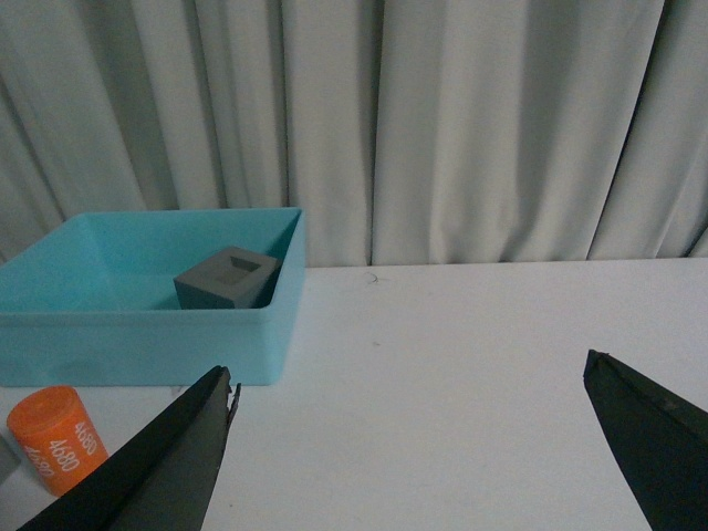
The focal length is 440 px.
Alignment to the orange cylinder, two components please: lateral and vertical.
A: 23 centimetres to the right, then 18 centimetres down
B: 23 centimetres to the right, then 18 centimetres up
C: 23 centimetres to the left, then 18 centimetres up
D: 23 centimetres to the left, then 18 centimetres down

D

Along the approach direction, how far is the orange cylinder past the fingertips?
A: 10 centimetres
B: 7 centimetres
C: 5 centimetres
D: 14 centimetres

D

